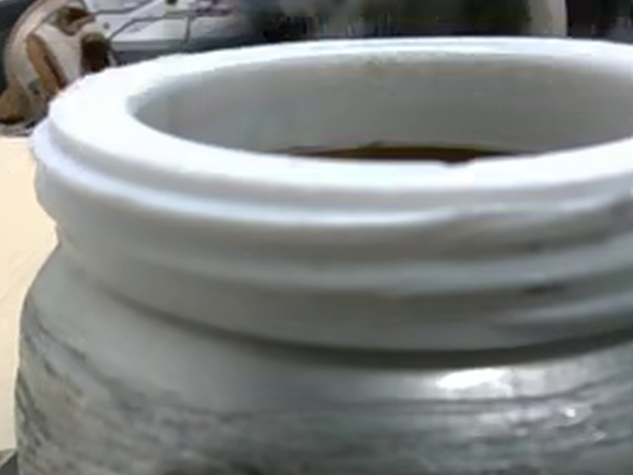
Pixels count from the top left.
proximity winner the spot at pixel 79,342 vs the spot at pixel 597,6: The spot at pixel 79,342
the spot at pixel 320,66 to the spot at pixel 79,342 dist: 2.8 centimetres
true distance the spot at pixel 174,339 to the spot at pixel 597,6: 28.7 centimetres
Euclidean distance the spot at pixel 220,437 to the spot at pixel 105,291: 1.2 centimetres
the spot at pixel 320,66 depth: 7.3 centimetres
